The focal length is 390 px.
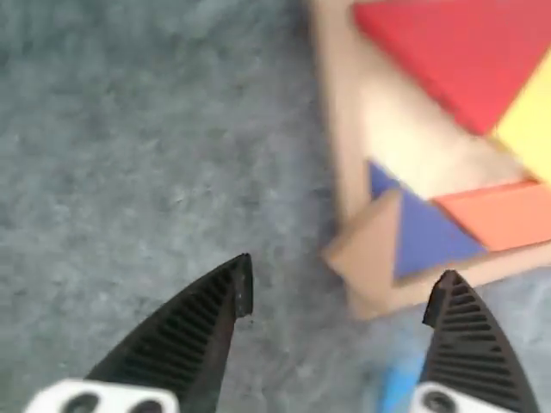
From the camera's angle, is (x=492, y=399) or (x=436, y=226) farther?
(x=436, y=226)

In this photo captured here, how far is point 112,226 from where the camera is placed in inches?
4.75

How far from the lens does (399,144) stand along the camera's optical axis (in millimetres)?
140

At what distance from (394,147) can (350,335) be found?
76 mm

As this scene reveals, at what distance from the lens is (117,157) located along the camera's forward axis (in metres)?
0.12

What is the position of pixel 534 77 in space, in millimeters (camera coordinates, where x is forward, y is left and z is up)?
(142, -91, 47)

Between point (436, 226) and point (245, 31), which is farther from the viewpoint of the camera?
point (436, 226)

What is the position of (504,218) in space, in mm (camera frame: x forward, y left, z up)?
(153, -87, -5)

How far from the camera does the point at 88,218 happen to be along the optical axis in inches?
4.65

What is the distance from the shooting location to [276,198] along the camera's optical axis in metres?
0.13

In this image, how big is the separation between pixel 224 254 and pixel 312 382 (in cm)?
6.7

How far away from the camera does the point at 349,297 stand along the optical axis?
0.485 ft

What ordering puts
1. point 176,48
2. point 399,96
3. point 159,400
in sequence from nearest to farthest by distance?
point 159,400
point 176,48
point 399,96

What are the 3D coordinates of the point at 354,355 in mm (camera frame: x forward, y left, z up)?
(159, -29, -61)

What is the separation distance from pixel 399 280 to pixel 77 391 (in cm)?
11.3

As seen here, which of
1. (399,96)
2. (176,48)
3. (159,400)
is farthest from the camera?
(399,96)

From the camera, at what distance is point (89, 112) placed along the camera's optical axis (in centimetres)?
11.1

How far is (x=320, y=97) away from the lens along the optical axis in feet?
0.42

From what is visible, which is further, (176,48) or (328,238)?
(328,238)

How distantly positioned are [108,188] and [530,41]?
150mm

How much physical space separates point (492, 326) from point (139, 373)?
81 millimetres

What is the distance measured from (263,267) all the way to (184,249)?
28 millimetres

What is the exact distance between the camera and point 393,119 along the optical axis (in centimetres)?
13.6
